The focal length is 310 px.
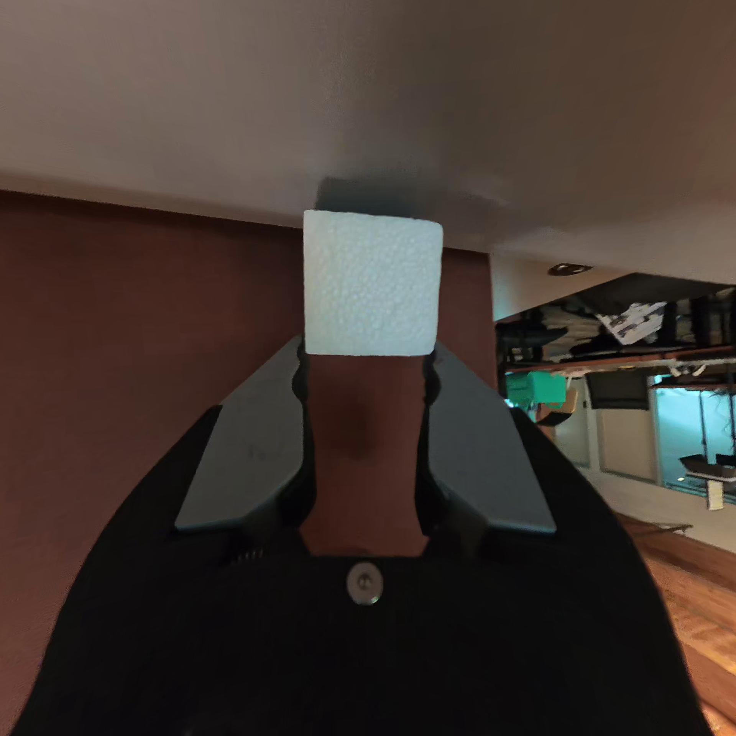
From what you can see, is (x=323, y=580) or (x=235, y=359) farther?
(x=235, y=359)

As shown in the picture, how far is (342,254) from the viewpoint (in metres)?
0.10

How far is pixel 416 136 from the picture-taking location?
8.7 centimetres

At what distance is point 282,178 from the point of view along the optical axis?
10.3cm

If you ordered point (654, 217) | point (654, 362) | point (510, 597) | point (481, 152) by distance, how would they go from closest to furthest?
point (510, 597) → point (481, 152) → point (654, 217) → point (654, 362)

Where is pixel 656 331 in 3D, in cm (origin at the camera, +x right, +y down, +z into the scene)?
(173.9, -22.3, 186.0)

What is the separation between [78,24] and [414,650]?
0.12m

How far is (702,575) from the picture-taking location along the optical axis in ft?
14.29

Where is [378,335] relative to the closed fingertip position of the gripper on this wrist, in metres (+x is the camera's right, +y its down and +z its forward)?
(0.004, 0.003, -0.043)

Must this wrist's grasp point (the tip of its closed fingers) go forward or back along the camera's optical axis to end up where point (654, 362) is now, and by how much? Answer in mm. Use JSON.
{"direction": "forward", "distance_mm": 1734}

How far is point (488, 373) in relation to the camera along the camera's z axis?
19.4 cm

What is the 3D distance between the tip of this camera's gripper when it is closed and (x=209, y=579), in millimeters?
116

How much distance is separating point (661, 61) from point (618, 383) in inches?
141.64

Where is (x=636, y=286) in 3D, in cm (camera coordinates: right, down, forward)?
(99.7, -30.1, 114.6)

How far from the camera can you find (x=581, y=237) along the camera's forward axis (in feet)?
0.47

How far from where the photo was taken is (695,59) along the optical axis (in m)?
0.07

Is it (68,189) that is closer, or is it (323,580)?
(323,580)

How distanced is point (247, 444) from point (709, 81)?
14.0 centimetres

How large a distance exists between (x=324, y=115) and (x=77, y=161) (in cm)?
8.0

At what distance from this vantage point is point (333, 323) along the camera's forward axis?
0.348 feet

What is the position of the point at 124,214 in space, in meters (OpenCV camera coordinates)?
(-0.104, -0.066, 0.132)

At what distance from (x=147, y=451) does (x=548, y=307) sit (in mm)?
3312

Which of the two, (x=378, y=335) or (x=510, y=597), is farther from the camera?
(x=378, y=335)

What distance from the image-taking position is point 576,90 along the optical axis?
0.07m

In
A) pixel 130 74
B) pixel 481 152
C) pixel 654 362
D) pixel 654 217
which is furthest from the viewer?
pixel 654 362

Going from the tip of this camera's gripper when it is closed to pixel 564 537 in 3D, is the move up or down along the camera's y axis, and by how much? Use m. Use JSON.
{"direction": "down", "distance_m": 0.048}

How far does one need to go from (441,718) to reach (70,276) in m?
0.17
